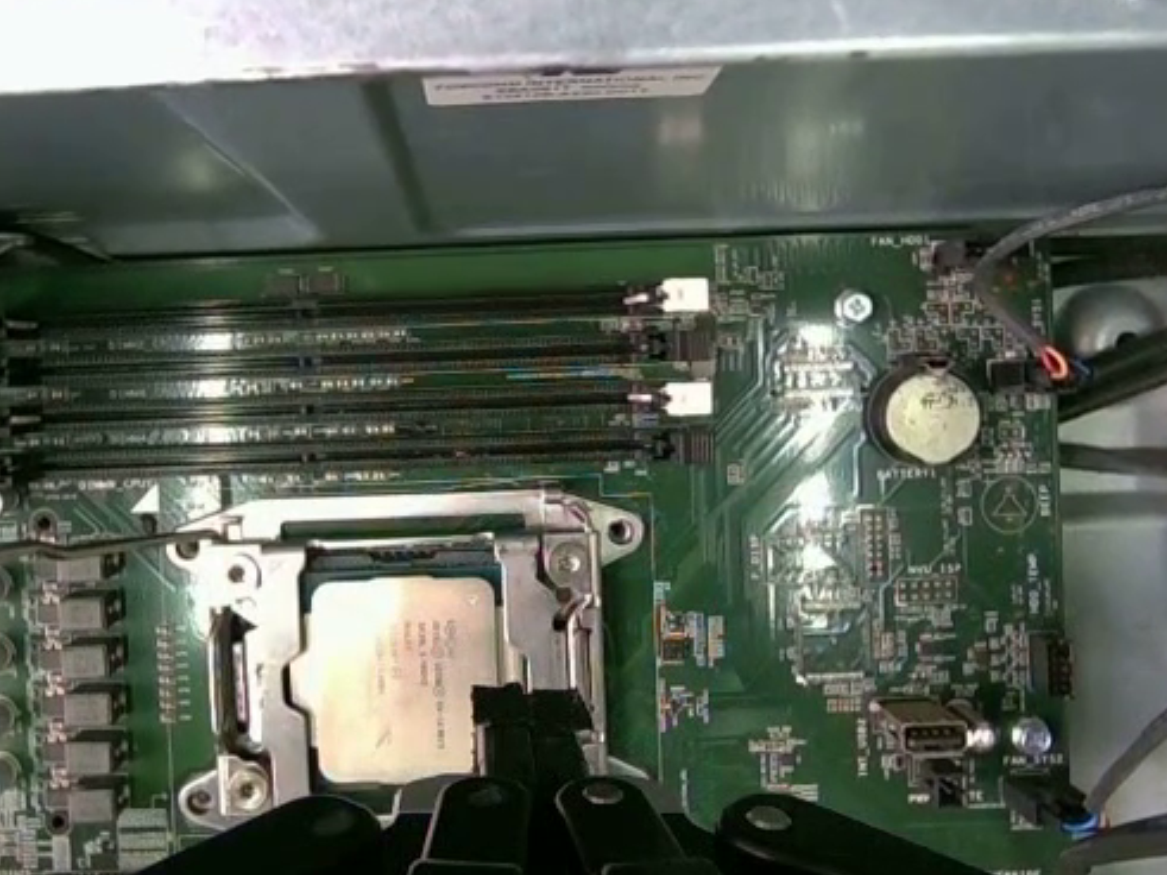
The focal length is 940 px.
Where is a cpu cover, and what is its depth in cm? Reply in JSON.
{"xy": [402, 545], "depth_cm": 20.1}
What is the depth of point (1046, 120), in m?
0.119
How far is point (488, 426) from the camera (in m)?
0.202
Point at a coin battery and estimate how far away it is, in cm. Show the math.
Position in the image: (928, 410)
Opposite edges: (882, 374), (961, 453)
Span in the image = √((961 − 882)² + (453 − 374)²) = 112 px
True span ≈ 2.3 cm
Depth = focal length × true span / span in the image = 940 × 2.3 / 112 = 19.3 cm
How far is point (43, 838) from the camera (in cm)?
20.5
